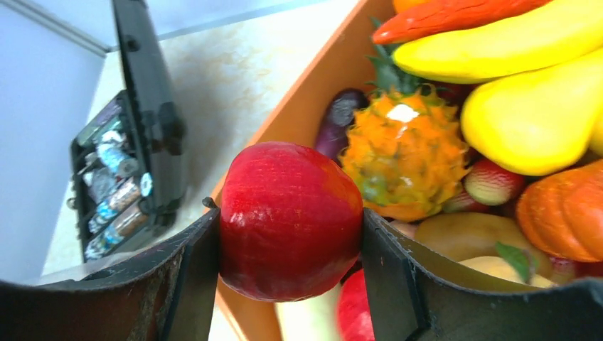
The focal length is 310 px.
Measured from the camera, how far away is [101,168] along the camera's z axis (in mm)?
601

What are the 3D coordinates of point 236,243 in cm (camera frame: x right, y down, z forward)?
(-2.5, 2.7, 11.7)

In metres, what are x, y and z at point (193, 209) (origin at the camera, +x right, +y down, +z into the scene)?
(-0.194, 0.067, 0.551)

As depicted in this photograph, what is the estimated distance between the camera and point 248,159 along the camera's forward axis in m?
0.133

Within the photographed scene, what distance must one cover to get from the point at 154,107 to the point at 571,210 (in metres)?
0.402

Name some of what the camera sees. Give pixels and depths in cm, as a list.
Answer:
- red apple (284, 192): 12.0 cm

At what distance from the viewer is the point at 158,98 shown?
0.385m

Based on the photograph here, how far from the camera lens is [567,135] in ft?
0.579

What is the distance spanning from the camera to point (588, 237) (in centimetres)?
16.4

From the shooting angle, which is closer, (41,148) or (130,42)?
(130,42)

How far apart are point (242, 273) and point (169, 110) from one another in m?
0.317

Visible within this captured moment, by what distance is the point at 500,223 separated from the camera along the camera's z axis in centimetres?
21.3

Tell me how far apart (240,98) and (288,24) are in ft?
0.514

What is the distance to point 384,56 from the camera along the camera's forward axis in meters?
0.275

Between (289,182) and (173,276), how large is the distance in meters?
0.056

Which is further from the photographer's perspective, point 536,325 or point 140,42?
point 140,42

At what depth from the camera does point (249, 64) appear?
570mm

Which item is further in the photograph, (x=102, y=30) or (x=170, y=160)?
(x=102, y=30)
